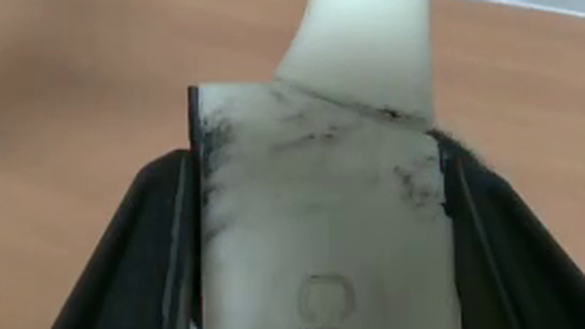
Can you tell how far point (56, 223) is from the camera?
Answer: 53.5 cm
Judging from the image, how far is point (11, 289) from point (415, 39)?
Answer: 44.0 cm
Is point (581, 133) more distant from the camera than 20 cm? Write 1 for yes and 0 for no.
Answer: 1
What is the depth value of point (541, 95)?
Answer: 57.8 cm
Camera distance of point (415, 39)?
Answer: 13.4 cm
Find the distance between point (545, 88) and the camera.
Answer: 58.0 cm
